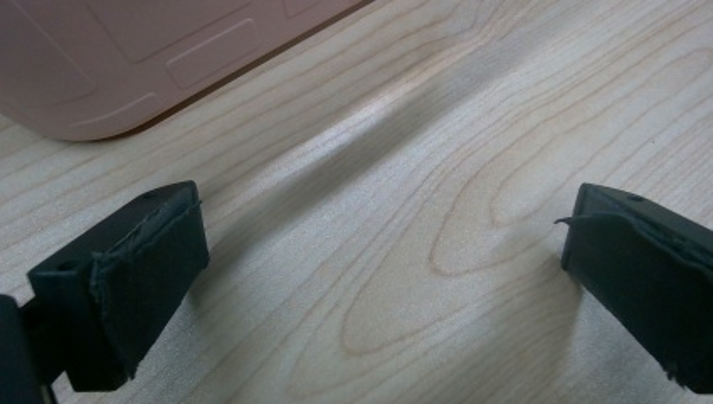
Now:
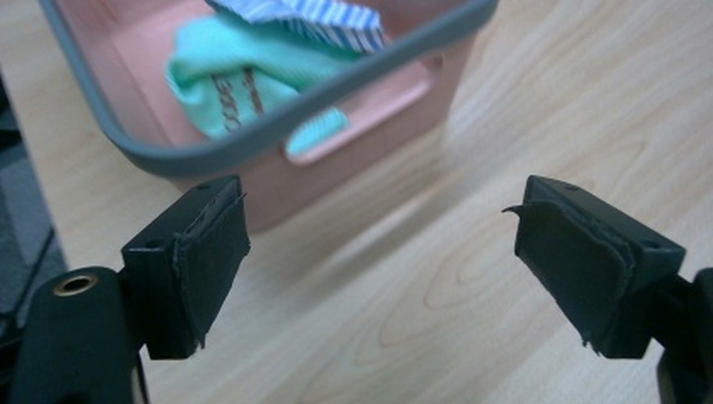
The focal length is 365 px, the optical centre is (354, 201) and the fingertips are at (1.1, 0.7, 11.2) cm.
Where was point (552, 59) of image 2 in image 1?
out of view
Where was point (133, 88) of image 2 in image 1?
out of view
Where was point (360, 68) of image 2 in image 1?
out of view
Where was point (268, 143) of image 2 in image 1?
out of view
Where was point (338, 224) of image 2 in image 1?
[266, 125]
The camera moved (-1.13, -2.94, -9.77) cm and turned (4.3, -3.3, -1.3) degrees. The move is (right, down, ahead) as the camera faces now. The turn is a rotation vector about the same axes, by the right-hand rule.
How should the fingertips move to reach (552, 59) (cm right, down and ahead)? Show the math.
In image 1: out of view, so can't triangulate
Depth by eye ≈ 26.2 cm
Right of the camera = (x − centre x) × depth / focal length = (552 − 354) × 26.2 / 365 = 14.2 cm
Down from the camera = (y − centre y) × depth / focal length = (59 − 201) × 26.2 / 365 = -10.2 cm
From the fingertips = (right, down, depth) − fingertips = (14.2, -10.2, 26.2) − (1.1, 0.7, 11.2) = (13.1, -10.9, 15.0) cm
If I closed now, would that point be between the fingertips? no
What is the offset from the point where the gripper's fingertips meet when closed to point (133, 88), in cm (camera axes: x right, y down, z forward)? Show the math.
In image 1: out of view, so can't triangulate
Depth by eye ≈ 24.9 cm
Right of the camera ≈ -15.2 cm
Down from the camera ≈ -7.8 cm
From the fingertips = (right, down, depth) − fingertips = (-15.2, -7.8, 24.9) − (1.1, 0.7, 11.2) = (-16.3, -8.5, 13.7) cm
If I closed now, would that point be between the fingertips? no
